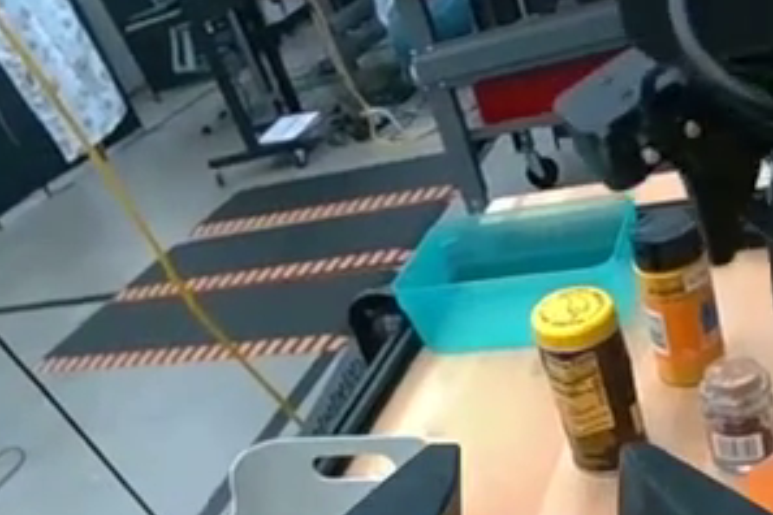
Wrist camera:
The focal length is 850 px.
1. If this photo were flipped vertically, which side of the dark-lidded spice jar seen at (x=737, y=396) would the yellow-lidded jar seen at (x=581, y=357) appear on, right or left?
Left
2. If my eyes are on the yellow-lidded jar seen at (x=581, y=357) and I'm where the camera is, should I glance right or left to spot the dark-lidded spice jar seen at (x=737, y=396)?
Right
